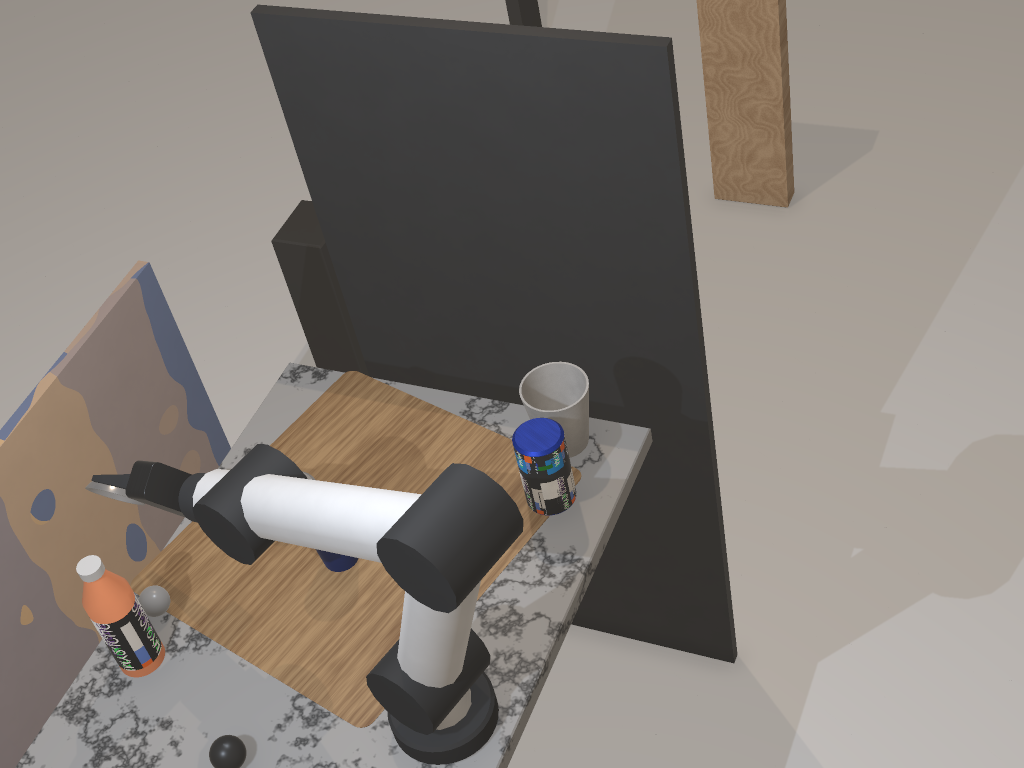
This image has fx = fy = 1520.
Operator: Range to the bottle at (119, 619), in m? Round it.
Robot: 1.8 meters
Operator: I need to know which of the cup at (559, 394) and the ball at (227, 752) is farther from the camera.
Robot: the cup
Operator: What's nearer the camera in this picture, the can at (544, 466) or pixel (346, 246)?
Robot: the can at (544, 466)
